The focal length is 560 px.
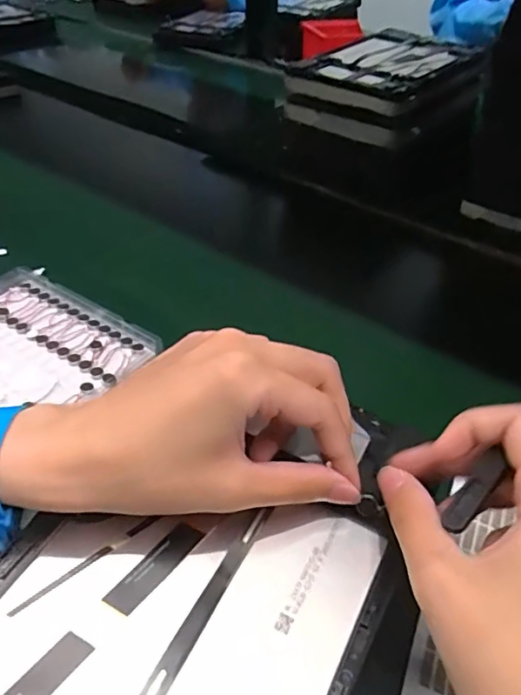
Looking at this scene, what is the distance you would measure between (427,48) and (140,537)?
28.43 inches

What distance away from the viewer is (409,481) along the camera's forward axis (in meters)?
0.241

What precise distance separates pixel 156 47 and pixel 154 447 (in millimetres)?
1200

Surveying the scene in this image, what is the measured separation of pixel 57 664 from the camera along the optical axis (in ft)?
0.697

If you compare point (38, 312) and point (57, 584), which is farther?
point (38, 312)

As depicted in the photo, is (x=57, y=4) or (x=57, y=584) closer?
(x=57, y=584)

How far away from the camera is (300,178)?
688 mm

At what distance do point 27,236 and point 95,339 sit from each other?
0.202 meters

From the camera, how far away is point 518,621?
17.9cm

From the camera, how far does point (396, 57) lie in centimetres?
69.2

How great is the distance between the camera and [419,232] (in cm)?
64.5

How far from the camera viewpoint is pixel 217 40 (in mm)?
1141

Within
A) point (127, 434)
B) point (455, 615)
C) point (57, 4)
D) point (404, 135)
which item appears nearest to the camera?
point (455, 615)

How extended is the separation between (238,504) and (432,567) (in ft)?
0.268

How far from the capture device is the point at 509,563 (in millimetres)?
191

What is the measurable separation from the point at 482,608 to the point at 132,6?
1473mm

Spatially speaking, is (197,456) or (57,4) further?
(57,4)

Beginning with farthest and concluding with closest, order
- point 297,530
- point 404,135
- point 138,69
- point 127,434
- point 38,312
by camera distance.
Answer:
point 138,69
point 404,135
point 38,312
point 297,530
point 127,434

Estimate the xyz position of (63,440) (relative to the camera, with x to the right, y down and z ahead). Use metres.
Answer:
(-0.082, 0.039, 0.231)

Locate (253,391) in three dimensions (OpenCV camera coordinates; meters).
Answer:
(-0.003, 0.018, 0.224)

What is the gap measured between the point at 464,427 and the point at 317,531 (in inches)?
3.49

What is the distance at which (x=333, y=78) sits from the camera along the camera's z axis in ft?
2.102

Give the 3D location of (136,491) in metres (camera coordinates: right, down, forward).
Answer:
(-0.051, 0.060, 0.230)
